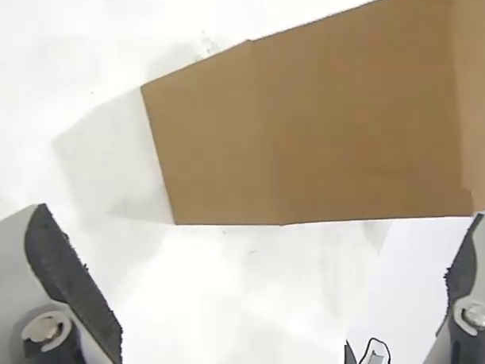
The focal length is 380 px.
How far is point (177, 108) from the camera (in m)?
0.192
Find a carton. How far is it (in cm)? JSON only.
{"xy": [344, 120], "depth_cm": 14.1}
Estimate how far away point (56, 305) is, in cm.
7.8
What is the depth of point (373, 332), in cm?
204.1
